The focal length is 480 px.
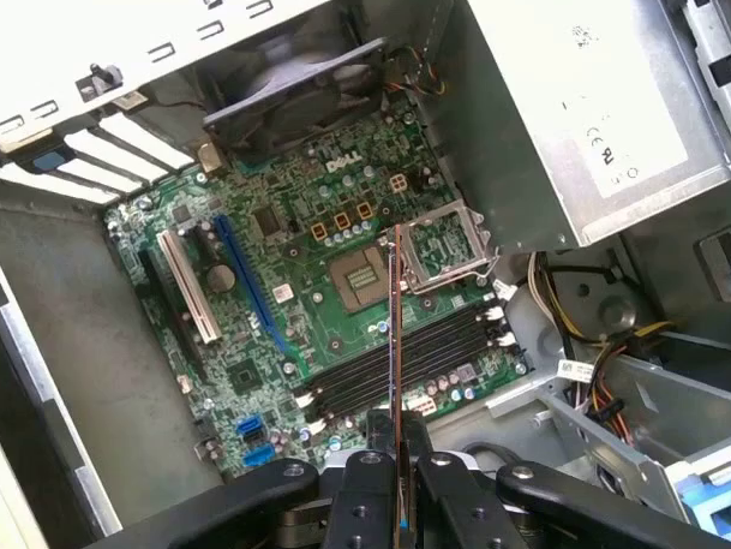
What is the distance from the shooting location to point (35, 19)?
1.177ft

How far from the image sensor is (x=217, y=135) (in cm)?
22.5

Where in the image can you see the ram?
(396, 333)

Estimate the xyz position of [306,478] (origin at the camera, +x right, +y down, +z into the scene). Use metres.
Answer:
(-0.013, 0.045, 0.104)

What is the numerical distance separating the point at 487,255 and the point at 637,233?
11.5cm

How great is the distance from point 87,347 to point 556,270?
0.324 metres

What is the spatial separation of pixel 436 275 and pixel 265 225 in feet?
0.428

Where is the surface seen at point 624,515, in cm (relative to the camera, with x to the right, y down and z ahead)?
(4.9, 4.6, 8.9)

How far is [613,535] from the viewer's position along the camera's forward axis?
8.6cm

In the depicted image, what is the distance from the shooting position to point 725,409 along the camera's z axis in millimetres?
224

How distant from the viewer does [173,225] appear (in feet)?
1.155

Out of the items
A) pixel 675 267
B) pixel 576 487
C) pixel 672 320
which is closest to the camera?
pixel 576 487

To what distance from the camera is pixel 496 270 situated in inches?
14.31

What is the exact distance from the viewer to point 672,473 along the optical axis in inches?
8.33

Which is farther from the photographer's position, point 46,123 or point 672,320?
point 672,320

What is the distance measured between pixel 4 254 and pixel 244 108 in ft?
0.501

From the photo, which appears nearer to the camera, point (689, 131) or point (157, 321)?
point (689, 131)

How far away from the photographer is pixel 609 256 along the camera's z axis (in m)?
0.364
